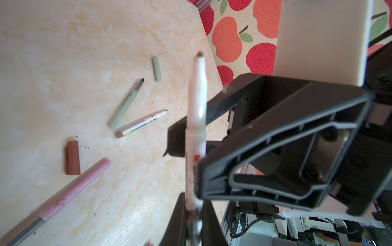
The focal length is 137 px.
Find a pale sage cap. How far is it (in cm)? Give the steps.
Location: (156, 68)
Opposite edges: (154, 56), (159, 81)
Size in pixels = √((159 - 154)² + (81 - 56)²) = 25 px
Physical size ≈ 5.8 cm
Distance from the camera = focal length × physical size / size in pixels = 137 × 5.8 / 25 = 31.8 cm
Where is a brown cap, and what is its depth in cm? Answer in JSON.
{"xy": [71, 157], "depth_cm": 17.6}
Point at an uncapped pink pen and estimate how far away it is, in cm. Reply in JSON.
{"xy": [76, 188], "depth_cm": 17.4}
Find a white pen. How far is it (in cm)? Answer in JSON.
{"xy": [196, 102], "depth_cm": 5.8}
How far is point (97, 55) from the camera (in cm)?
23.7
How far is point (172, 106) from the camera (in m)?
0.354
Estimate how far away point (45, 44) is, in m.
0.186
